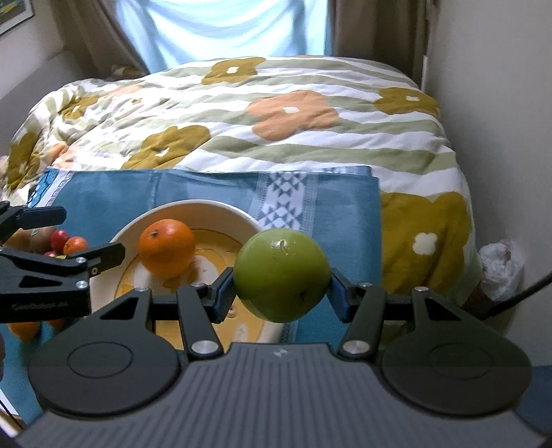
Query: Which is true of the green fruit at (282, 274) compared with the blue patterned cloth at (334, 207): it is farther from the camera, or it is closer to the camera?
Result: closer
Query: Can you confirm whether the green fruit at (282, 274) is wider than 4 in?
Result: Nope
